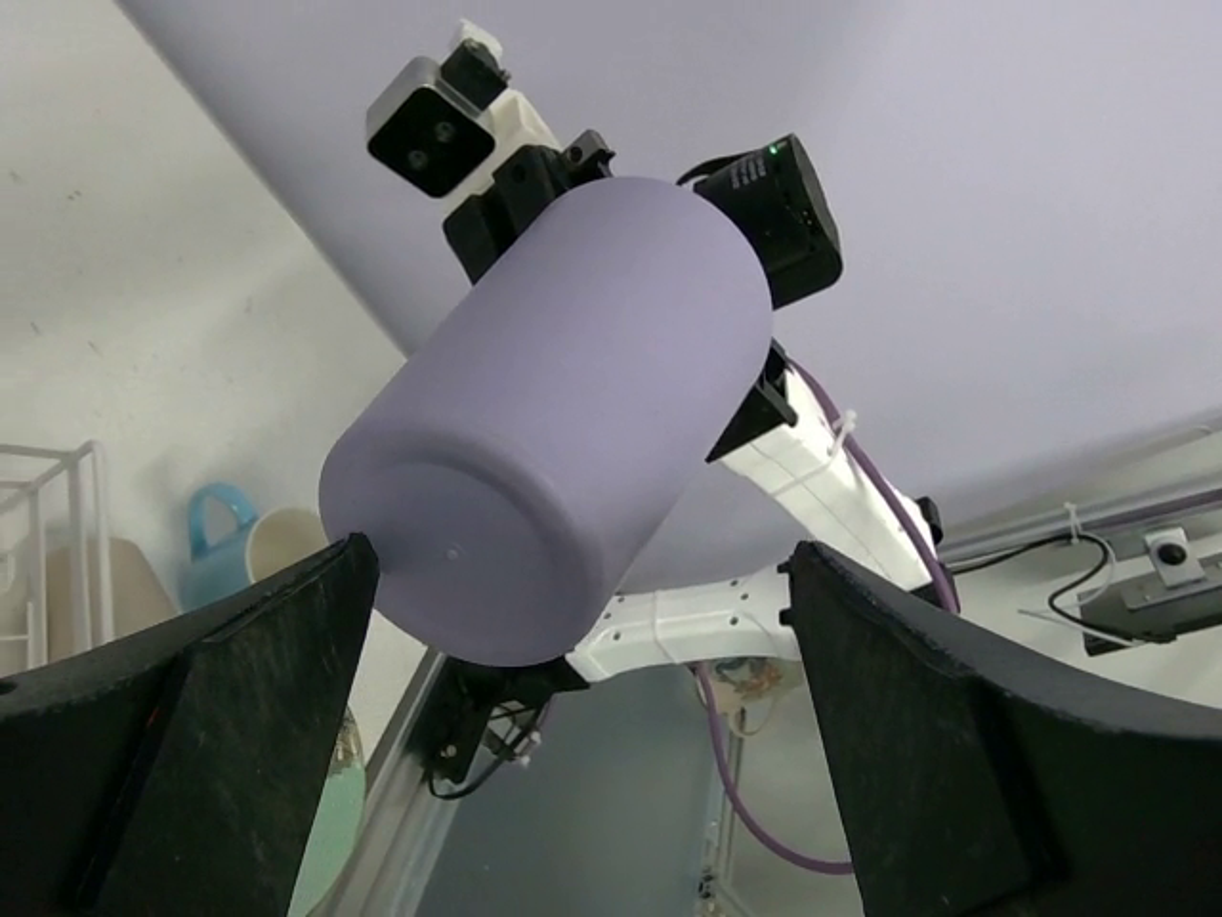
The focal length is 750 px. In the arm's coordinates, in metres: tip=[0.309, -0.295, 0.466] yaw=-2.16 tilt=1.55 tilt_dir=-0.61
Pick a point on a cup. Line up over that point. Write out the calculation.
Cup: pixel (264, 545)
Going straight down, the gripper lands at: (578, 552)
Gap right in the picture ≈ 0.117 m (as if seen from straight overhead; perspective puts the point's pixel left of the landing spot)
Gap up in the picture ≈ 0.196 m
Picture right, in the arm's axes = (cos(yaw), sin(yaw)) = (cos(-2.16), sin(-2.16)) = (-0.556, -0.831)
Picture up, in the arm's axes = (-sin(yaw), cos(yaw)) = (0.831, -0.556)
Move = gap right × picture right + gap up × picture up = 0.117 × (-0.556, -0.831) + 0.196 × (0.831, -0.556) = (0.098, -0.206) m
Goal = tip + move = (0.309, -0.295) + (0.098, -0.206) = (0.407, -0.501) m
Length of the move = √(0.098² + (-0.206)²) = 0.228 m
Already lined up (within 0.02 m)? 0.228 ≥ 0.02, so no
